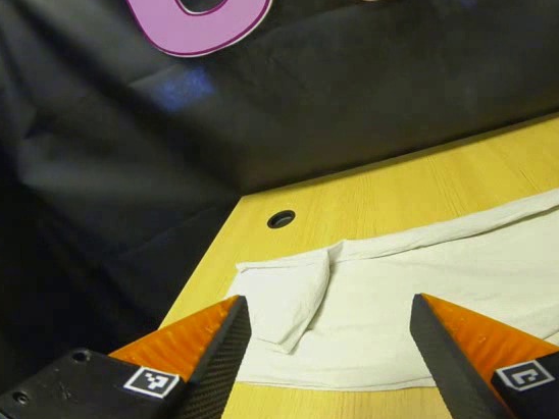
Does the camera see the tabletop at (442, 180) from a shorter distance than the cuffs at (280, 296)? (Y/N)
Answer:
N
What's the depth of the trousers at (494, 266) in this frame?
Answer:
approximately 27.4 cm
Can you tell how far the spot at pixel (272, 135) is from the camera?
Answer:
approximately 58.7 cm
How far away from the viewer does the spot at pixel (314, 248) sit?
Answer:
approximately 47.5 cm
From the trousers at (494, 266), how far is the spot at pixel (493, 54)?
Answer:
approximately 39.8 cm
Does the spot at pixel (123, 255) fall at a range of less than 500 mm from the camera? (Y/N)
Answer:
N
